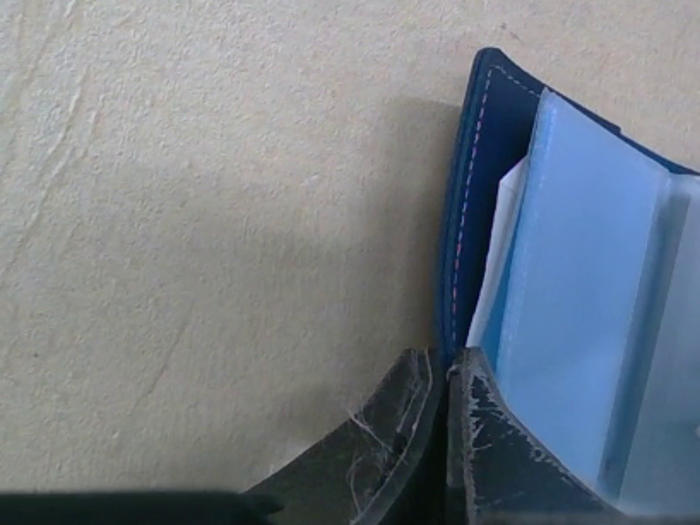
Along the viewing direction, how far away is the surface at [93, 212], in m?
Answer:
0.149 m
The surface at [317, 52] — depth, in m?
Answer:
0.162 m
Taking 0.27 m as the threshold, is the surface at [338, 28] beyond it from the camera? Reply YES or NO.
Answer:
NO
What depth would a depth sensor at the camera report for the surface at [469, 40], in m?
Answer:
0.176 m
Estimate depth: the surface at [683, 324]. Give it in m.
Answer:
0.179 m
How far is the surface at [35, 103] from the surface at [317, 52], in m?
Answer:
0.055 m
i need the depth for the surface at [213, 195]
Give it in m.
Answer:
0.157 m
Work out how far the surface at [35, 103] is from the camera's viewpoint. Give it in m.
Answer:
0.145 m
